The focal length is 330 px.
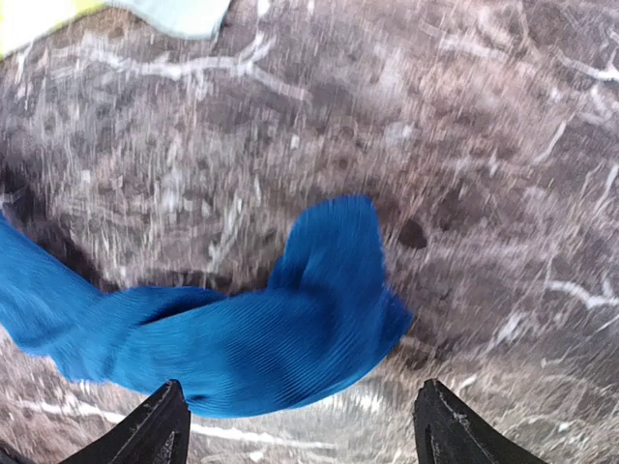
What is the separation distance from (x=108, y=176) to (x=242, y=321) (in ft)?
0.412

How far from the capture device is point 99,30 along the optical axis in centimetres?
19.4

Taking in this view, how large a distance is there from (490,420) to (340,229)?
0.145 metres

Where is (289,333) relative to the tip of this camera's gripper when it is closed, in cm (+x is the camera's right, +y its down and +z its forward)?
(-0.5, -0.6, 5.3)

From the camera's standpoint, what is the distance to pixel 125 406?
0.567 feet

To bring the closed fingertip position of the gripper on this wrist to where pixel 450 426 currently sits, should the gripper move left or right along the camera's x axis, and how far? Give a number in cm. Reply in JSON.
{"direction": "right", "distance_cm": 3.9}

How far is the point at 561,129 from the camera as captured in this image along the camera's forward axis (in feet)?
0.511

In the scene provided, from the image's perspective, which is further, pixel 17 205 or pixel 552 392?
pixel 17 205

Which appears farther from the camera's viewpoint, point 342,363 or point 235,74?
point 235,74

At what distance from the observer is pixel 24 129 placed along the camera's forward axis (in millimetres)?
196

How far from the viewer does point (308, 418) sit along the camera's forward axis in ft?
0.531

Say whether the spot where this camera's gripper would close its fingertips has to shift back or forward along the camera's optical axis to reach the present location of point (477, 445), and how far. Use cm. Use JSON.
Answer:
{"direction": "back", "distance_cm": 3.7}

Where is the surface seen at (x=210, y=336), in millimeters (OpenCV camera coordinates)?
(-43, 50, 150)

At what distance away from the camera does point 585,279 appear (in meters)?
0.149

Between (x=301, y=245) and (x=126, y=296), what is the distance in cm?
10.3

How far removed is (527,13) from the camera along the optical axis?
0.161 metres

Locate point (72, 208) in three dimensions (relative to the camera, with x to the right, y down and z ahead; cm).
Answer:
(-15.2, -1.6, 18.5)

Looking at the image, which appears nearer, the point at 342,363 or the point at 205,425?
the point at 342,363

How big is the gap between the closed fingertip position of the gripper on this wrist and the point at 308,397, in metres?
0.060

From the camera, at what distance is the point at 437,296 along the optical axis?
15.9 centimetres

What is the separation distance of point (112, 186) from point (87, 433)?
17.9 centimetres

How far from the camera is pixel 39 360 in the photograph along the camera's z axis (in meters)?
0.182

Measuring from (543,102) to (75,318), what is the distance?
0.318m

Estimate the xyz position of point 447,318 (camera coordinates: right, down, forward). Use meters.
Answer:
(0.077, 0.045, 0.158)

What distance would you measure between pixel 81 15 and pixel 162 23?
0.368 feet
